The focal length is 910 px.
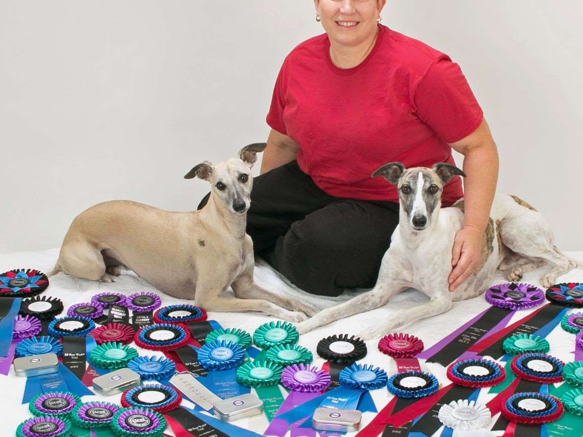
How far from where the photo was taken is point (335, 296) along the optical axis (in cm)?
352

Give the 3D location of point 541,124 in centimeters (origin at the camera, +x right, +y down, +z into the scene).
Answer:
(114, -43, 405)

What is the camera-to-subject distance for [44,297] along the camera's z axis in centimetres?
344

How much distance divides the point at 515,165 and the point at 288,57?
1247 millimetres

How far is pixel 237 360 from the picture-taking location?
9.18 ft

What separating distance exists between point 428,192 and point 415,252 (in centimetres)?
24

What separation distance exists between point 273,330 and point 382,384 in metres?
0.51

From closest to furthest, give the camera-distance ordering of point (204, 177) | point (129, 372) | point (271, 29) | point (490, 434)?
point (490, 434), point (129, 372), point (204, 177), point (271, 29)

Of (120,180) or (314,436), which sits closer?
(314,436)

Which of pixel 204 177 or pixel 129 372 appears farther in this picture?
pixel 204 177

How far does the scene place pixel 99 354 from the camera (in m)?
2.81

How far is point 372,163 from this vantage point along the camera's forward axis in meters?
3.41

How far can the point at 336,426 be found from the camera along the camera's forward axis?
92.3 inches

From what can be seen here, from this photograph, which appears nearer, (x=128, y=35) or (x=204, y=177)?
(x=204, y=177)

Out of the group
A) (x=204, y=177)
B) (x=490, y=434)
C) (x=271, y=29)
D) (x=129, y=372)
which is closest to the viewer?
(x=490, y=434)

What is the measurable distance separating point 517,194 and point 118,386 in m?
2.27

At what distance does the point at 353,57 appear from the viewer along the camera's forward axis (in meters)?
3.33

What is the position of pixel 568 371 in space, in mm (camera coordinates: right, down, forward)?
(806, 448, 2595)

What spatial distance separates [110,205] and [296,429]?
1494 mm

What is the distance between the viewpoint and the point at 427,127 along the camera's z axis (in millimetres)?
3352

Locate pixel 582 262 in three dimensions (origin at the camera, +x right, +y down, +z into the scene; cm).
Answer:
(125, 19, 383)

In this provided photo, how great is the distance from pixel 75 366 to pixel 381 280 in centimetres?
111

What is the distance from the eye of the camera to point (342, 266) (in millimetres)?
3401
